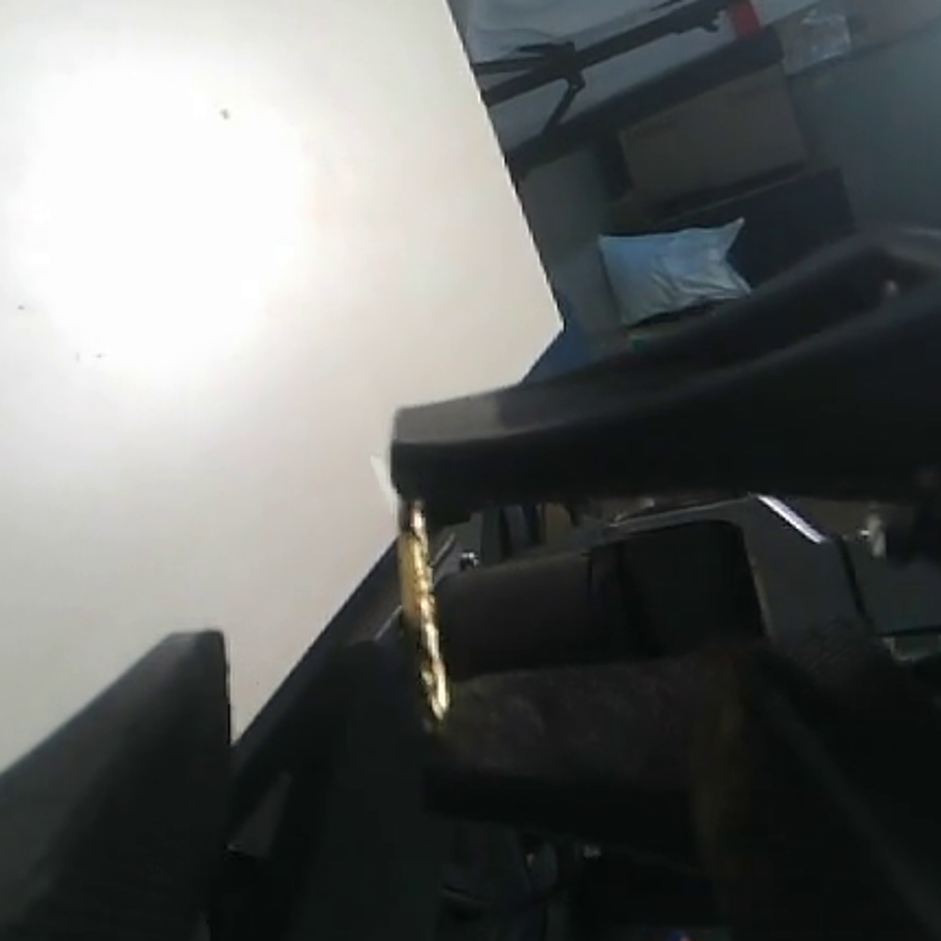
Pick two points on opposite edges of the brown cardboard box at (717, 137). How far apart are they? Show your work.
Physical span: about 51.4 cm
Opposite edges: (629, 165), (792, 114)
Apparent span = sqrt((792 - 629)^2 + (165 - 114)^2) = 171 px
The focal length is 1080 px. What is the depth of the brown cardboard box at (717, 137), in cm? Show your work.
Distance = focal length * physical span / apparent span = 1080 * 51.4 / 171 = 324.6 cm
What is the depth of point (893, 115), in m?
3.258
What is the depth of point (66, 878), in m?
0.073
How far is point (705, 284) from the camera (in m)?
3.292
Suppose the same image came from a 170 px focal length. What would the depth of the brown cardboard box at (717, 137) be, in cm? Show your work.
Distance = focal length * physical span / apparent span = 170 * 51.4 / 171 = 51.1 cm
